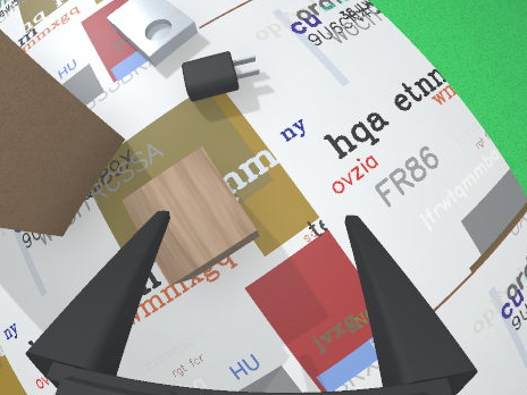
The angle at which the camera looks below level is 80 degrees.
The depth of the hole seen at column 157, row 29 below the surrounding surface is 0.7 cm.
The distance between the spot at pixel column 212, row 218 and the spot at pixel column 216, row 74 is 11.6 cm.
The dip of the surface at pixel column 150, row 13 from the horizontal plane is 0 degrees.
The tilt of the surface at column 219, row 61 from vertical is 88 degrees.
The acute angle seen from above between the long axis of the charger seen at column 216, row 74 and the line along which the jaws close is 16 degrees.
